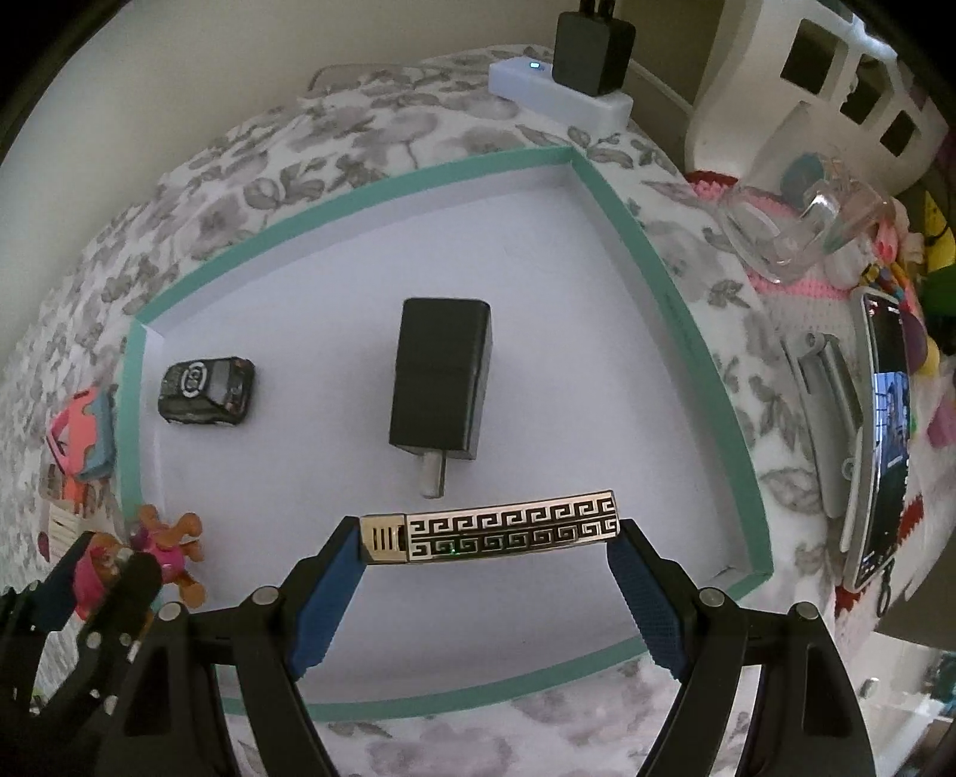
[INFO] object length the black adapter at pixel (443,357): 6.6 cm
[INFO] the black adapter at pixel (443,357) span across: 2.9 cm
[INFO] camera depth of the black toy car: 13.1 cm
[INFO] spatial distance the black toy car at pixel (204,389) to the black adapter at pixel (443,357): 11.5 cm
